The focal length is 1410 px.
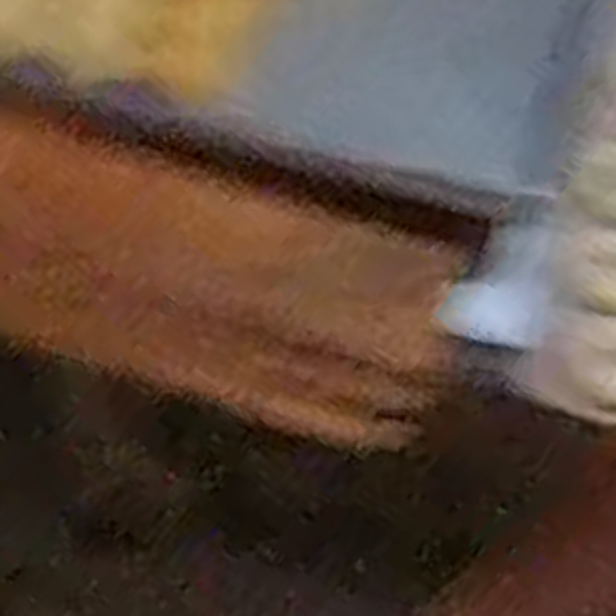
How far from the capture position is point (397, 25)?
1.209 meters

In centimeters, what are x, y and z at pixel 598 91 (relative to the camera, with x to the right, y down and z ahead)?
(23.4, -17.5, 115.8)

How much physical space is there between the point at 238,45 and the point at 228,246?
0.756 feet

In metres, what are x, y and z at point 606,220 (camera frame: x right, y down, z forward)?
(0.221, -0.066, 1.073)

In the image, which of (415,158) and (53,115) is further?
(415,158)

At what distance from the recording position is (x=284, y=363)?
1036 mm

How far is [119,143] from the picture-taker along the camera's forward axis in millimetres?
1051

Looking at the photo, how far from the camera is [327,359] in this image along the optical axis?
1.036 metres

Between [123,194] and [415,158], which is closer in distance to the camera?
[123,194]

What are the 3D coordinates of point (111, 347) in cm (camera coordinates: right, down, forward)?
(-14.6, 2.9, 105.3)

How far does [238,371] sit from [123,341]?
0.090m

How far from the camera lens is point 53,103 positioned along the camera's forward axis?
1.050 m

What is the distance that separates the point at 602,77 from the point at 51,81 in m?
0.449

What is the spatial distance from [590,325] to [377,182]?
0.183 meters

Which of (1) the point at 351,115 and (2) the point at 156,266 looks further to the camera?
(1) the point at 351,115

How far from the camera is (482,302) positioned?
1045 mm

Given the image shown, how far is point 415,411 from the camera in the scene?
3.401 ft

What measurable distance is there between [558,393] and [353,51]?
351mm

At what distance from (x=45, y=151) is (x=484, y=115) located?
1.296ft

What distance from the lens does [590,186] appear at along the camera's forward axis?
1084 mm

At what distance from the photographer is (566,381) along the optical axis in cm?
103.8
